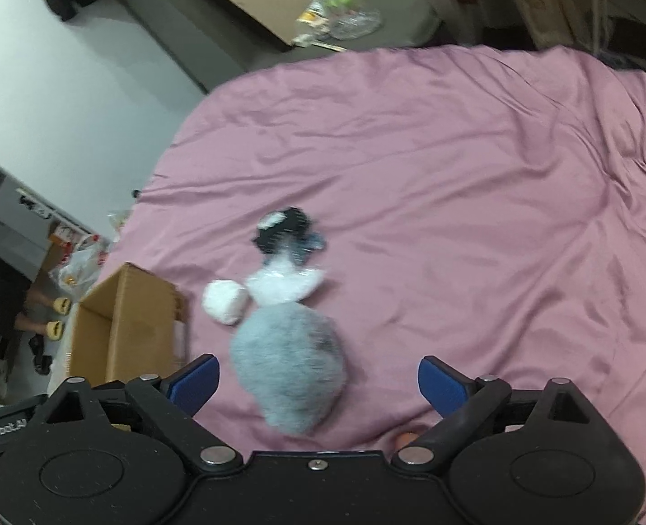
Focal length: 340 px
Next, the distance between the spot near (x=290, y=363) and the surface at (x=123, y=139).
156.2 centimeters
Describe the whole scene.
A black gripper with blue pads reaches over a bed covered in a wrinkled pink sheet. On the sheet are a fluffy blue-grey object, a small white item, some crumpled clear plastic and a dark item, with an open cardboard box to the left. In the background at the left, a person's feet in yellow footwear are visible near some bags on the floor.
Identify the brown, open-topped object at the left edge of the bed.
It is an open cardboard box.
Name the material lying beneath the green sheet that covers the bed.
The sheet covering the bed is pink rather than green, and whatever lies beneath it can't be seen.
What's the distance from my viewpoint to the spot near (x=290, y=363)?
21.3 centimeters
